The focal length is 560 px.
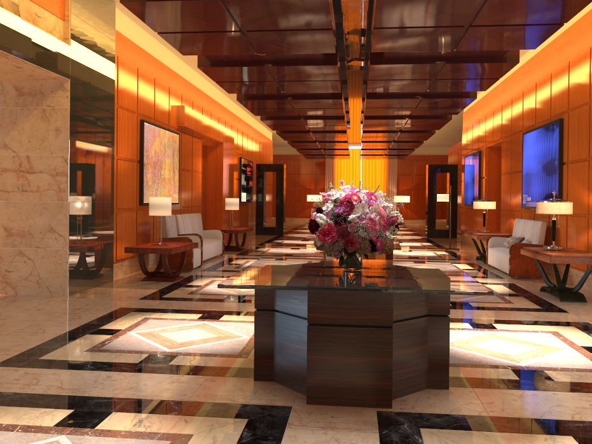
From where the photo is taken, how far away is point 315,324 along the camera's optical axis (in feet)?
11.4

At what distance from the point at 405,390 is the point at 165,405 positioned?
151 cm

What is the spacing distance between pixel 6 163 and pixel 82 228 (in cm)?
124

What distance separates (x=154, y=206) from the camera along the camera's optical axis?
27.6ft

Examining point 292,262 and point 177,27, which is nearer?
point 292,262

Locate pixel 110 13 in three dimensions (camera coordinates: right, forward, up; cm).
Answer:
(-271, 813, 305)

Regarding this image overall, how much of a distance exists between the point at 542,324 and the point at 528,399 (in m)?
2.46

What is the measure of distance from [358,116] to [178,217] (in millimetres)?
10302

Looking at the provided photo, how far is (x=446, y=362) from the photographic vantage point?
3.78 metres

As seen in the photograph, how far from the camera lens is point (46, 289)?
23.6ft

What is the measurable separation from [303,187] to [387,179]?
4.61m

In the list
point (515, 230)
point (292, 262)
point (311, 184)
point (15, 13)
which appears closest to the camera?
point (292, 262)

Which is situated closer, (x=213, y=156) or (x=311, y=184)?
(x=213, y=156)

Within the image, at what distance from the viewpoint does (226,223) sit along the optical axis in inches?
608

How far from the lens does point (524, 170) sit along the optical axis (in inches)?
422

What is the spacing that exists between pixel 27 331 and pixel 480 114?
12.8 m

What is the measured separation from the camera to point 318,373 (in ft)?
11.4

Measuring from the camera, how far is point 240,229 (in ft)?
43.1

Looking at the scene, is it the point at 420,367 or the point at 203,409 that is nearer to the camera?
the point at 203,409

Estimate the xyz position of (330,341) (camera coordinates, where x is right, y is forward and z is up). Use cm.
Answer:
(21, 346, -72)

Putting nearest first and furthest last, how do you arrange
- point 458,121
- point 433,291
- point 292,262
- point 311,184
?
point 433,291 < point 292,262 < point 458,121 < point 311,184

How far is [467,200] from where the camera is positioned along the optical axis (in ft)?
53.2

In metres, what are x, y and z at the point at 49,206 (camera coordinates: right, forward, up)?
(-3.13, 7.14, 0.20)
